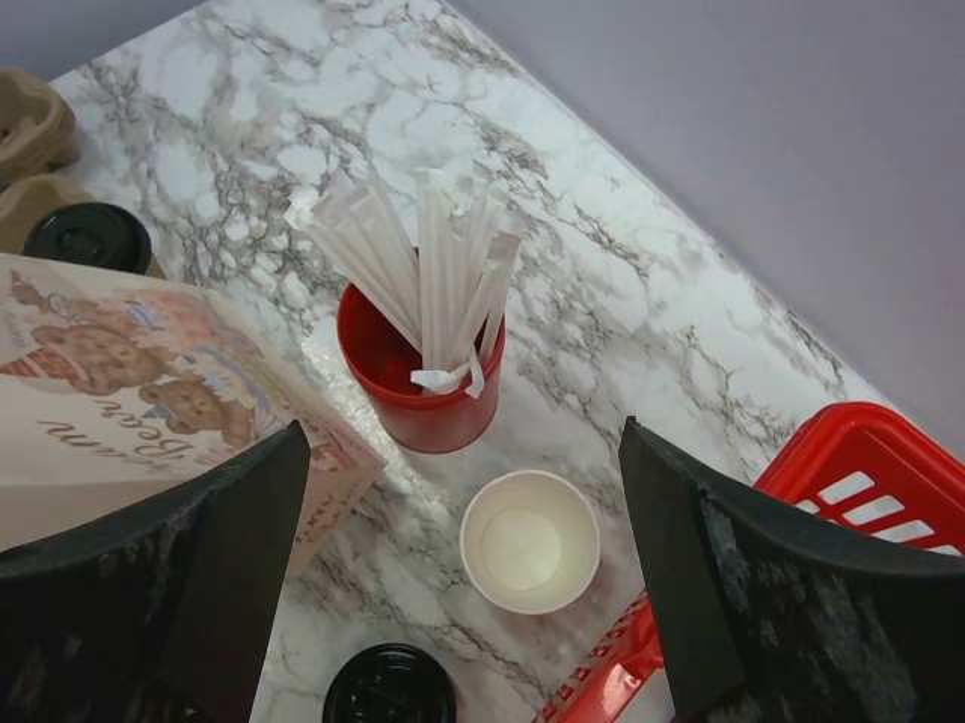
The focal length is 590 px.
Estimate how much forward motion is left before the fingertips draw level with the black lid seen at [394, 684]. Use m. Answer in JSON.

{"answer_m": 0.01}

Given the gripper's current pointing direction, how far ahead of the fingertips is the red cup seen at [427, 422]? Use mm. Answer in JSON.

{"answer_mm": 147}

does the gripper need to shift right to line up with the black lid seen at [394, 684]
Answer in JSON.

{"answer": false}

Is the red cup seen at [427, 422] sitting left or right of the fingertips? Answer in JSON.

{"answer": "left"}

